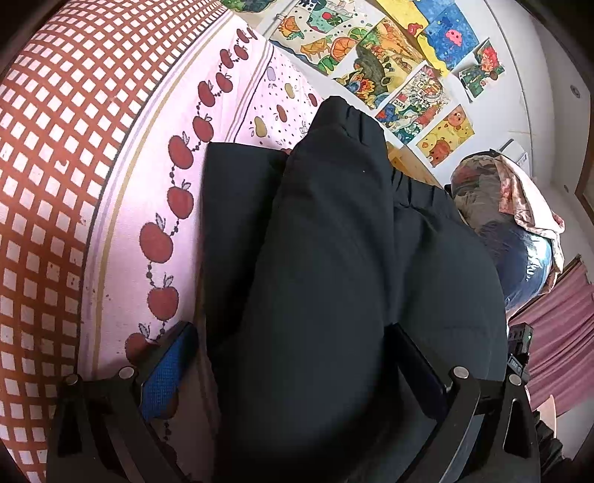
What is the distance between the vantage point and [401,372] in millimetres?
91

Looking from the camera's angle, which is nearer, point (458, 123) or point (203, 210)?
point (203, 210)

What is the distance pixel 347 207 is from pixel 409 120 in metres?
1.019

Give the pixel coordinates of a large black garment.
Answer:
(334, 242)

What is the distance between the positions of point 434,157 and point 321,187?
49.30 inches

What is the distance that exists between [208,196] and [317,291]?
0.245 feet

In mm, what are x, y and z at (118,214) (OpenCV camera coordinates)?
(-68, -17, 70)

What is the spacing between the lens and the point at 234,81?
13.1cm

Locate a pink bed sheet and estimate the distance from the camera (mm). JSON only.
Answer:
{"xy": [123, 178], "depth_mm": 68}

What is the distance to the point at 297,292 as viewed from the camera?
8.7cm

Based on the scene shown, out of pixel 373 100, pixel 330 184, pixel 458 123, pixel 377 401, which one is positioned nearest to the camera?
pixel 377 401

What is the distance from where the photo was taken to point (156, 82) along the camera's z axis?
0.072 m

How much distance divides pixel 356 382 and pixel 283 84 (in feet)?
0.841

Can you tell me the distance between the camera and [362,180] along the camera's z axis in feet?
0.376

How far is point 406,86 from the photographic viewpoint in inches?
25.34

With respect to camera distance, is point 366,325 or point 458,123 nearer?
point 366,325

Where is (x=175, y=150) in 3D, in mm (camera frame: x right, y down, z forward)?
(-58, -53, 94)

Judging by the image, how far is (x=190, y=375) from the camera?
0.095 meters

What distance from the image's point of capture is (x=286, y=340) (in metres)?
0.079
